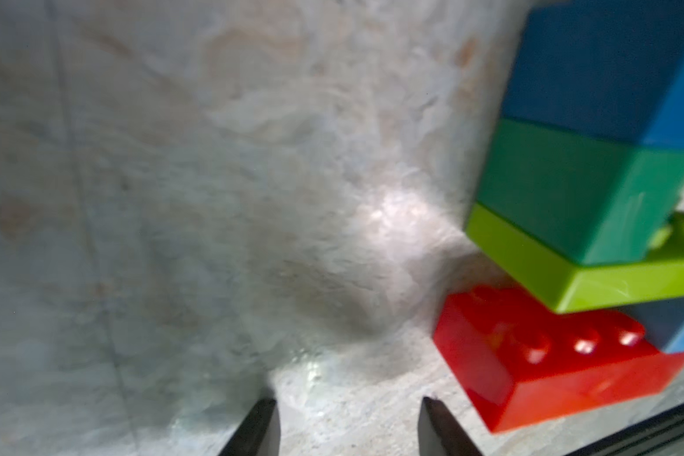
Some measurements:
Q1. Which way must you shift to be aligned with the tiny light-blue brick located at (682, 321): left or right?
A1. Right

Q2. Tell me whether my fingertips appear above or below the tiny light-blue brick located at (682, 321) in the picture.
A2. Below

